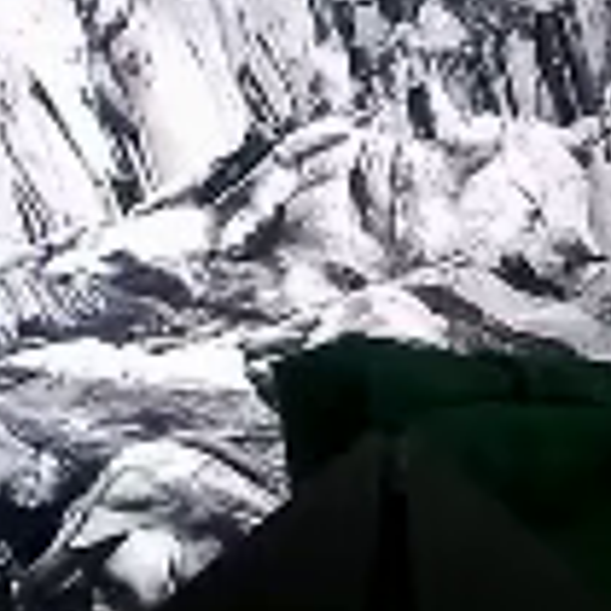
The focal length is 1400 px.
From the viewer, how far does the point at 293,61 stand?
0.476 metres

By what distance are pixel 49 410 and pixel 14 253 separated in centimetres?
4.9

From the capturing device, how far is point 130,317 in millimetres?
447

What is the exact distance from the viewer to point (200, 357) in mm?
455

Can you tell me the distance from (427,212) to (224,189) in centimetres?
7.7

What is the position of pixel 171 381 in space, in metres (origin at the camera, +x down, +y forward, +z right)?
(0.024, 0.451, -0.043)

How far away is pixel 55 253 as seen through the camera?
0.438 m

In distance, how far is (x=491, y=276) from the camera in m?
0.502

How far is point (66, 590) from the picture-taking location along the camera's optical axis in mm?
433

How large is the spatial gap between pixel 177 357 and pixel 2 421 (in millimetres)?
59

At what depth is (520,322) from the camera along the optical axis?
0.506 m

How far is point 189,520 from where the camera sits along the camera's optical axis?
0.450m

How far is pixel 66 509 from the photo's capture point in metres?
0.434

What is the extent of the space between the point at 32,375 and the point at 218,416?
62 millimetres

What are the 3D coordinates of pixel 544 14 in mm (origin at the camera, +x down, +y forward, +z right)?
(-110, 520, 90)

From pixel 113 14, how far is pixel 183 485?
6.03 inches

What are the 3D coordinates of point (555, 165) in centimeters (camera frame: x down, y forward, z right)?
(-5.2, 51.7, 9.3)

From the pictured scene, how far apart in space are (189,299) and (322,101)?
0.085m
